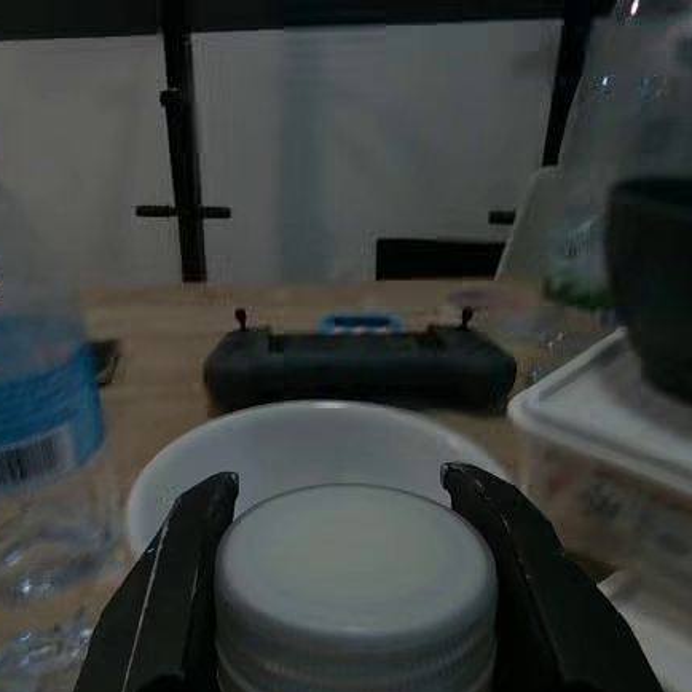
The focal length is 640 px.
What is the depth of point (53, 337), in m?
0.179
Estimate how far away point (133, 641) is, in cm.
6.8
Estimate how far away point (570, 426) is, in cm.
23.1
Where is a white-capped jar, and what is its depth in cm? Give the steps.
Location: (356, 606)
Edge pixels: (217, 624), (495, 624)
Apparent size = 495 - 217 = 278 px
True size: about 3.2 cm
Distance = focal length * true size / apparent size = 640 * 3.2 / 278 = 7.4 cm
